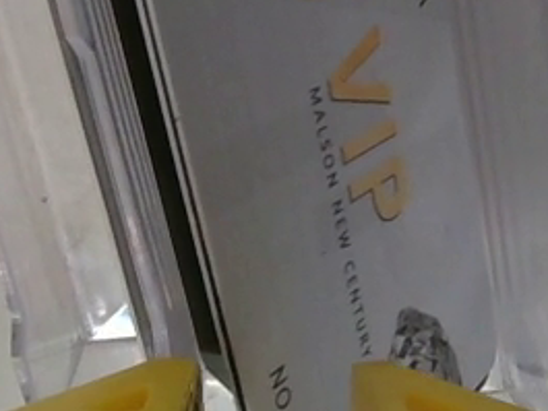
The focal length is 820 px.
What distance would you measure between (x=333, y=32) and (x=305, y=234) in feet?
0.09

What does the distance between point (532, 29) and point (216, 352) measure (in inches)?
3.33

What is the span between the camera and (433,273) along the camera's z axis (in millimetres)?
127

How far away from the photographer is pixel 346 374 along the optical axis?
4.50 inches

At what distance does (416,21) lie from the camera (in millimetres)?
118

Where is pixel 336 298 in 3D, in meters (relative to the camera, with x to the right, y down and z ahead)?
(0.008, 0.012, 0.111)

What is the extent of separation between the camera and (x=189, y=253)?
102mm

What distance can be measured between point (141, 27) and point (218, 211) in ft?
0.07

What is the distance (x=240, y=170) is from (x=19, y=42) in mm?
99

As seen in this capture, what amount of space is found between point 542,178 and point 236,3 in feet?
0.29

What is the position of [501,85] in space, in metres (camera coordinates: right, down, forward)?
(0.043, -0.023, 0.151)

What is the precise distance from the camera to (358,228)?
0.11m

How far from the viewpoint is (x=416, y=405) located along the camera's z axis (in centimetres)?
8.2

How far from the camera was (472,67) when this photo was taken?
151 millimetres

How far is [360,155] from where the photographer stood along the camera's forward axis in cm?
11.1

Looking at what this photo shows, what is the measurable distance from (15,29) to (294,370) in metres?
0.11

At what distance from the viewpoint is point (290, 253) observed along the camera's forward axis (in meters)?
0.10

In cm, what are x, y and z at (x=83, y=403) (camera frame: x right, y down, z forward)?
(-1.8, 1.9, 8.0)
